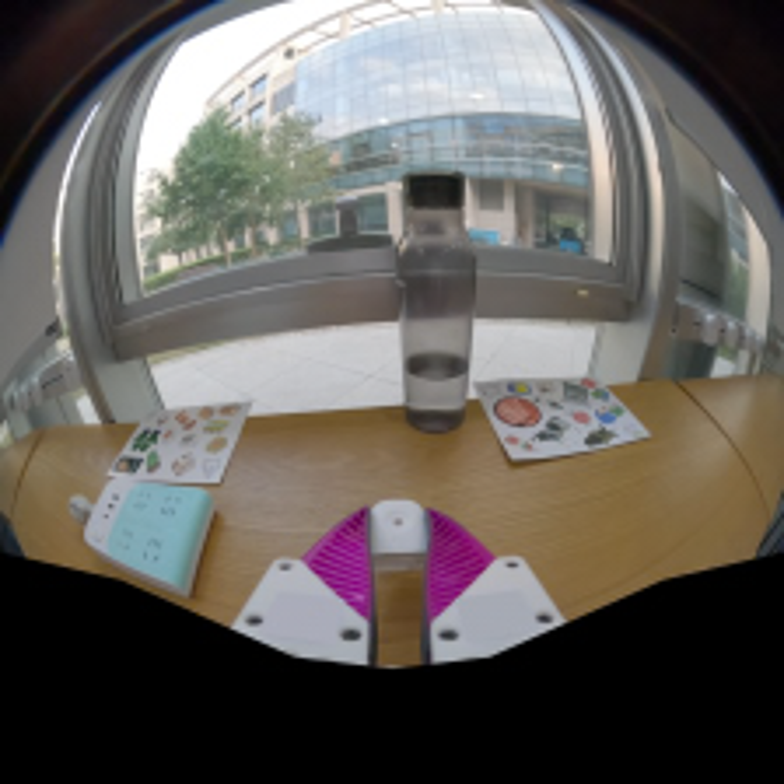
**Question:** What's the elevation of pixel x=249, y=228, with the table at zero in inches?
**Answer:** about 9.0 inches

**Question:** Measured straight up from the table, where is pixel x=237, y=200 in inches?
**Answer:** about 10.9 inches

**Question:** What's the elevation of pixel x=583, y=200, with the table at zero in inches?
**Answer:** about 10.7 inches

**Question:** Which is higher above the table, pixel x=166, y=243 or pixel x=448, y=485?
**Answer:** pixel x=166, y=243

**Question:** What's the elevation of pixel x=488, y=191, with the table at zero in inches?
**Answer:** about 10.1 inches

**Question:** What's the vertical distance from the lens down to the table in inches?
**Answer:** about 8.2 inches

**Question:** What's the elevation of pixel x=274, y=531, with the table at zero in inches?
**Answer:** about 0.0 inches

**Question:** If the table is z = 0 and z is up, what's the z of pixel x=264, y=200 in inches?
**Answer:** about 10.5 inches

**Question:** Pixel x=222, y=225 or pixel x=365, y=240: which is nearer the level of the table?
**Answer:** pixel x=365, y=240

